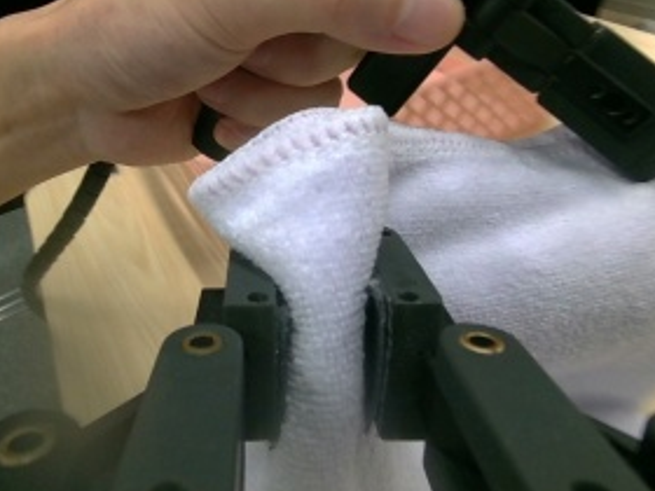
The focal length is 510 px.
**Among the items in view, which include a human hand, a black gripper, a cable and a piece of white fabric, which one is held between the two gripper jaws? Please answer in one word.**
Fabric

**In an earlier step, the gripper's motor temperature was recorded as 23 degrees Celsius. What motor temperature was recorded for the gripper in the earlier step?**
The recorded motor temperature was 23 degrees Celsius.

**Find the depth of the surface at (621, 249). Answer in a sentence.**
The surface at (621, 249) lies at roughly 144 millimeters from the camera.

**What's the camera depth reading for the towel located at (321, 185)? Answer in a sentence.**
The estimated depth of the towel located at (321, 185) from the camera is 88 millimeters.

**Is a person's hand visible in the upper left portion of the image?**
Yes, it is.

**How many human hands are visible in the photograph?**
One hand

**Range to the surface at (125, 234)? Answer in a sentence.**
The range from the camera to the surface at (125, 234) is 382 millimeters.

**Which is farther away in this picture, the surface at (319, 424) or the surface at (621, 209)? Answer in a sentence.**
Of the surface at (319, 424) and the surface at (621, 209), the one with the larger depth is the surface at (621, 209).

